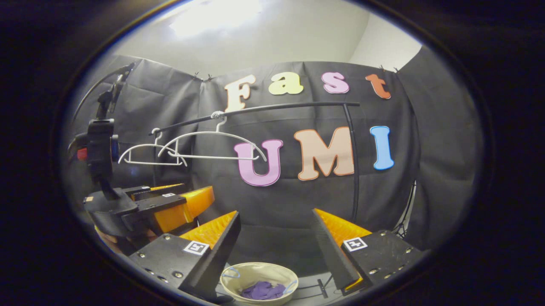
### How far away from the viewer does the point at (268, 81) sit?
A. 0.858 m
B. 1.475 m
A

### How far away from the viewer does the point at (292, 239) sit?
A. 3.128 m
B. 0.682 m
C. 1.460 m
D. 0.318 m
B

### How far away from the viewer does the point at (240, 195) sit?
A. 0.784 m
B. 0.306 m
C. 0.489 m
A

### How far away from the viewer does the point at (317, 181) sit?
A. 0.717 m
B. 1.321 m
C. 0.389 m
A

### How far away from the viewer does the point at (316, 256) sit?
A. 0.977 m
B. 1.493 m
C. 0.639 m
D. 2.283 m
C

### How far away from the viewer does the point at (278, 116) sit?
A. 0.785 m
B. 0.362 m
A

